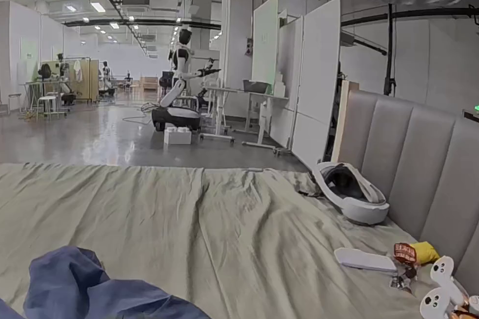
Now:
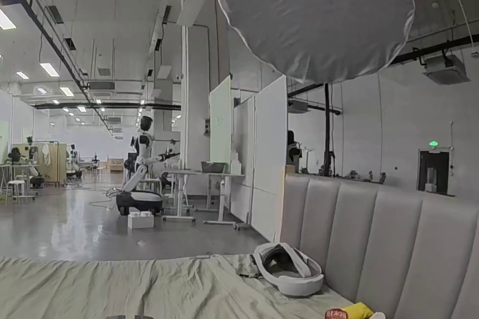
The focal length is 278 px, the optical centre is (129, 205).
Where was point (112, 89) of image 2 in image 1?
[147, 4]
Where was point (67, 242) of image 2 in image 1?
[99, 155]
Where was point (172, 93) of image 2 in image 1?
[211, 12]
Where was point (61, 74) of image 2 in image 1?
out of view
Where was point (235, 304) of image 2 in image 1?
[299, 221]
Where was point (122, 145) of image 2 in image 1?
[157, 64]
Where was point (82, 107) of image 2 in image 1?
[114, 24]
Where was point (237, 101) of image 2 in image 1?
[283, 21]
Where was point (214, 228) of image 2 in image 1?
[253, 150]
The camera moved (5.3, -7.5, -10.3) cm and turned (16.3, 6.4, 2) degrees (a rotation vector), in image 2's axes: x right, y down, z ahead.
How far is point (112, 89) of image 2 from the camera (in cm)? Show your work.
Same point in image 1: (147, 4)
Lens distortion: too large to triangulate
Depth by eye ≈ 713.8 cm
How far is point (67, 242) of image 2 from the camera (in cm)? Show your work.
Same point in image 1: (99, 155)
Lens distortion: small
Without the rotation = (99, 155) rotated by (-16.3, -6.4, -2) degrees = (67, 236)
Parallax in y = 236 - 242 = -6 px, too small to triangulate
Depth by eye ≈ 308.9 cm
